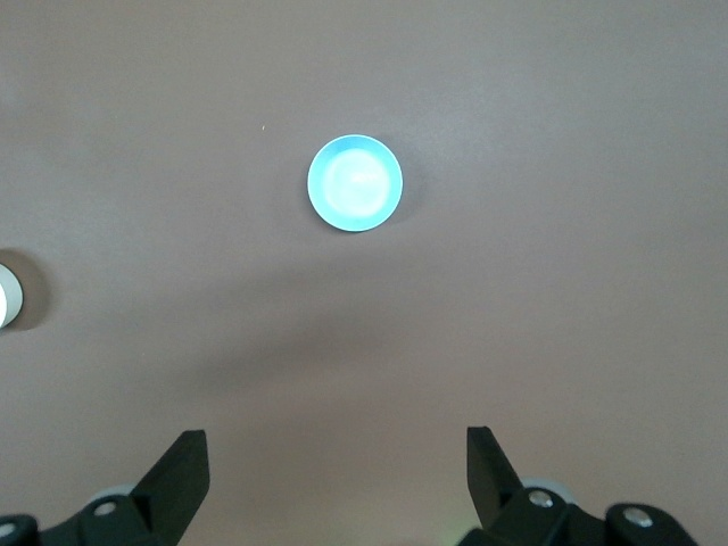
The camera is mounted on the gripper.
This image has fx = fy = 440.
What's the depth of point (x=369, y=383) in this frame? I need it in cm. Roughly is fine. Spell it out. Sixty-five centimetres
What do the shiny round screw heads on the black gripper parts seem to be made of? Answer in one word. Metal
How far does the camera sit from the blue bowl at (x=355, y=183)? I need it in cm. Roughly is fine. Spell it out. Fifty-nine centimetres
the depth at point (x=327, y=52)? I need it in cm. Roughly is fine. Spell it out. Fifty-eight centimetres
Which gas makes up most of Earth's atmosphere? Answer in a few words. Nitrogen gas
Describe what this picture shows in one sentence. A round light blue dish sits on a plain greyish-brown surface, with part of a white object at the left edge and black gripper parts at the bottom.
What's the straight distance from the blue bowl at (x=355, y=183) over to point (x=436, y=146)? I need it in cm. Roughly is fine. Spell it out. Twelve centimetres
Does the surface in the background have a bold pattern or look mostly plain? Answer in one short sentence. It looks mostly plain, with soft shadows and faint shading.
